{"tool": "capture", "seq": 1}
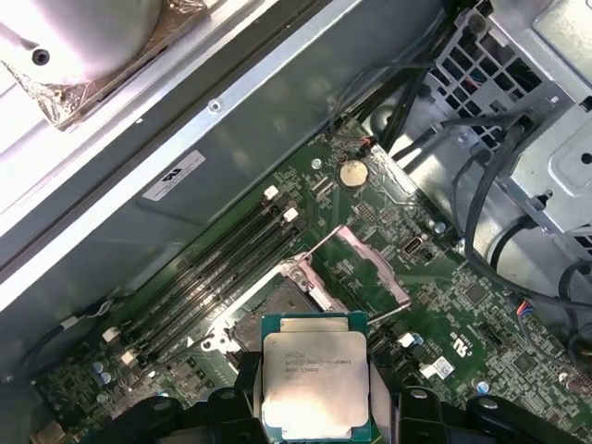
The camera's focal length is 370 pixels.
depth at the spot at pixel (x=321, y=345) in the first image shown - 0.15 meters.
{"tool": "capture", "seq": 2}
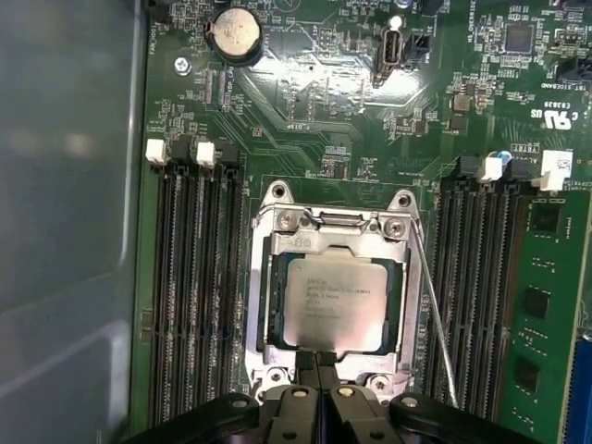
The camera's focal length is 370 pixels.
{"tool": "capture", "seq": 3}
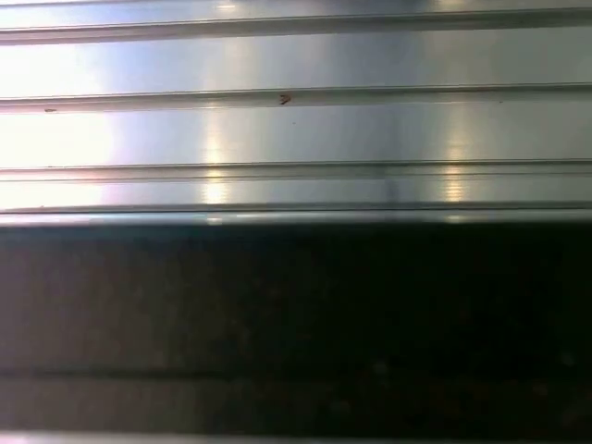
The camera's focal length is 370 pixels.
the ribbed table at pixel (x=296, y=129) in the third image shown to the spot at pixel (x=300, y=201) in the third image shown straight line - 0.04 meters.
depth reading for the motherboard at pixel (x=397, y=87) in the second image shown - 0.16 meters.
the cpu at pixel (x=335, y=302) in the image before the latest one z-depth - 0.16 meters.
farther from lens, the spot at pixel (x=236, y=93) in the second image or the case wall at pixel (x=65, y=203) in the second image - The spot at pixel (x=236, y=93) in the second image.
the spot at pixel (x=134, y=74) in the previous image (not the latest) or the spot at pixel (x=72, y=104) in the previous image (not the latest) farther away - The spot at pixel (x=134, y=74) in the previous image (not the latest).
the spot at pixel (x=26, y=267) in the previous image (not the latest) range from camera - 0.10 meters.
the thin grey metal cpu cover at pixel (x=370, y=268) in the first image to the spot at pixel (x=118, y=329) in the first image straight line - 0.18 meters.
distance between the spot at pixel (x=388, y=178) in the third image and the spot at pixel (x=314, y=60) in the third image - 0.08 meters.
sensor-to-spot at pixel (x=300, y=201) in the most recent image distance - 0.20 meters.
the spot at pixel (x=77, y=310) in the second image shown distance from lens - 0.13 meters.
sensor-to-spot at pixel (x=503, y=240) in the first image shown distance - 0.27 meters.
